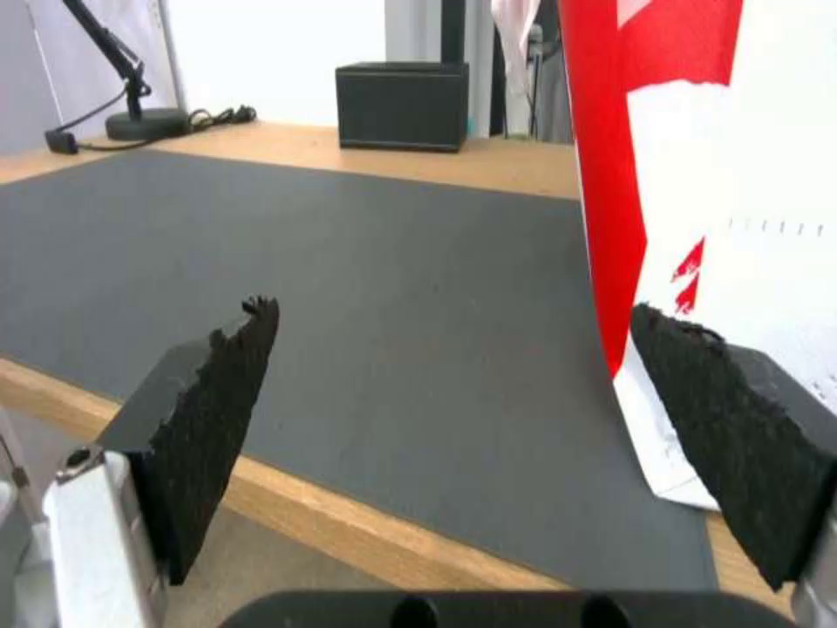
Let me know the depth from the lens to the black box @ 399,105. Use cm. ~68.3 centimetres
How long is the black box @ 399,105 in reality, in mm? ~210 millimetres
